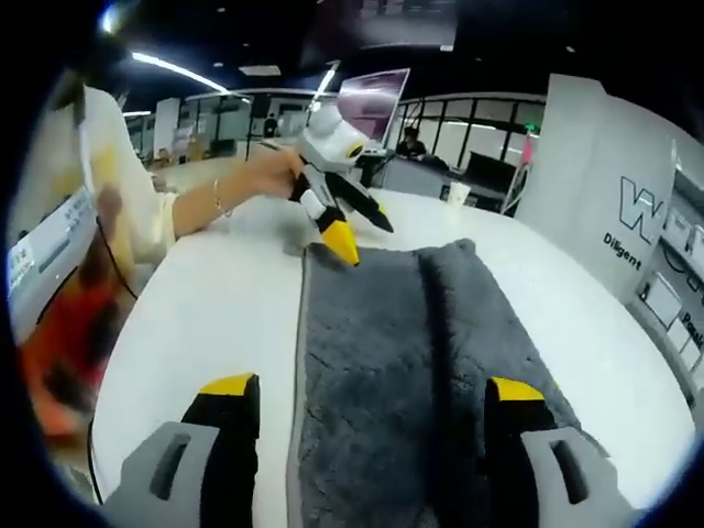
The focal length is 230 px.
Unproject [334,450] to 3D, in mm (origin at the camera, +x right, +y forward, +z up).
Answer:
(-17, 105, -100)

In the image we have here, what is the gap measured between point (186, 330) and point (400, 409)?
189mm

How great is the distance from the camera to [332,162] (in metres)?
0.25

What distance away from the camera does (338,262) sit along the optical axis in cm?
27.7

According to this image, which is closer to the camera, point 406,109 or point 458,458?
point 458,458

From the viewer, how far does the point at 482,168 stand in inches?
115.06

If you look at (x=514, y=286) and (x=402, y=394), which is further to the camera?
(x=514, y=286)

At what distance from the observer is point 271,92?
402.4 centimetres

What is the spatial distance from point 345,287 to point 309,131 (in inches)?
7.48

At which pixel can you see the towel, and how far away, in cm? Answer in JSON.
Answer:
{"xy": [407, 363], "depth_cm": 16.9}

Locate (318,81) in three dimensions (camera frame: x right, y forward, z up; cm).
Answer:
(-113.0, 415.9, 470.8)

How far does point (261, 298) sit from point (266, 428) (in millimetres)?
132

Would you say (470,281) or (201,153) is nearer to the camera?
(470,281)

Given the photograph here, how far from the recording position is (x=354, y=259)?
9.60 inches

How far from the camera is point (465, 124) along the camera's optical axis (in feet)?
11.23

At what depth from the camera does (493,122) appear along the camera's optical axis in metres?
2.84

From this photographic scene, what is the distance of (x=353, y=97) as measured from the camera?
0.58 metres

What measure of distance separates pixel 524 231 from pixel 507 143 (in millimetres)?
3116
